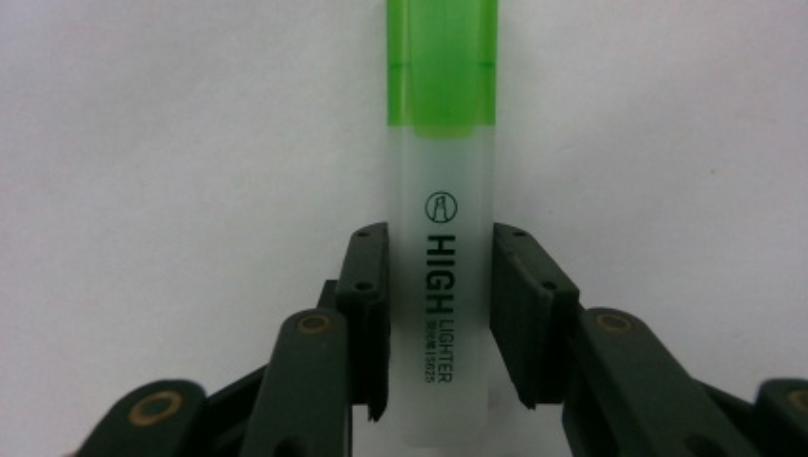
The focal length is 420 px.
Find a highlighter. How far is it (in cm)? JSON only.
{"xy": [441, 31], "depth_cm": 7.8}
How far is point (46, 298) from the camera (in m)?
0.124
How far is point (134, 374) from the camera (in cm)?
12.8
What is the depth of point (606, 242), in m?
0.120
